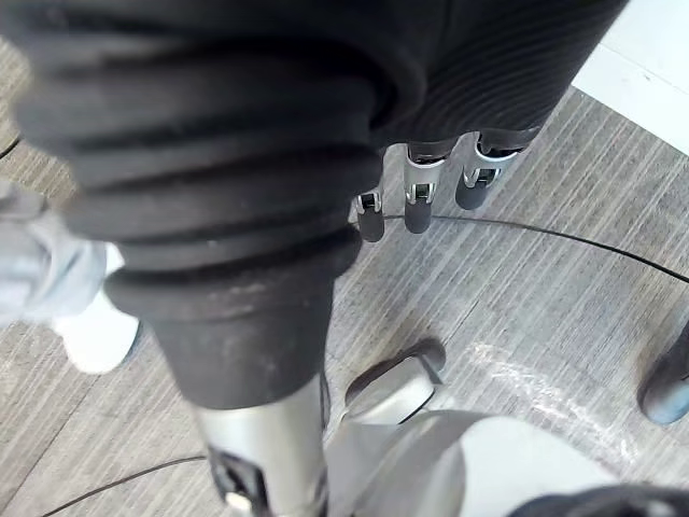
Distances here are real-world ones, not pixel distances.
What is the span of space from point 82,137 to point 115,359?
1.973 ft

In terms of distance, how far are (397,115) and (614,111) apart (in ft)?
2.257

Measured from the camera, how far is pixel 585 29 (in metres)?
0.084

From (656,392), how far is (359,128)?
2.199ft

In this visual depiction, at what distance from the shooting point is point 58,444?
563mm

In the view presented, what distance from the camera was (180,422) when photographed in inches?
21.82

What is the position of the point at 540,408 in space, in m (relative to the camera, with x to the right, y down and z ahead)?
(0.330, 0.222, 0.524)

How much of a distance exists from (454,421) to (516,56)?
0.536 feet

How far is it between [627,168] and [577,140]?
0.309 feet

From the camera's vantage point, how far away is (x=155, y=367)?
0.558 meters

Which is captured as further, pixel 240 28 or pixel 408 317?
pixel 408 317

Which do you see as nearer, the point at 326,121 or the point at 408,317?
the point at 326,121

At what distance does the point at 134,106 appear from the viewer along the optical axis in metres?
0.039

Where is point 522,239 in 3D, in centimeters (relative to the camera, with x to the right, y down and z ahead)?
(30.7, -5.3, 53.7)

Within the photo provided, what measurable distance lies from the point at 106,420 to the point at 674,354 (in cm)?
92.1

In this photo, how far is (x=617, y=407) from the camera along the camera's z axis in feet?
1.707

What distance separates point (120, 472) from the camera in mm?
556

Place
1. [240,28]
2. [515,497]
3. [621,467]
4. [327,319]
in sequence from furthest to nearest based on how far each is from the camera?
[621,467], [515,497], [327,319], [240,28]

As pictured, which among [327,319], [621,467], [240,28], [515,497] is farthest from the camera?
[621,467]

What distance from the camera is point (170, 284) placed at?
48 millimetres

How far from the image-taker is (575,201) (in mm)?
538

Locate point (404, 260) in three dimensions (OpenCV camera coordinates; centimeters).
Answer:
(11.3, -1.9, 54.4)

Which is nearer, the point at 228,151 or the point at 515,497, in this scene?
the point at 228,151
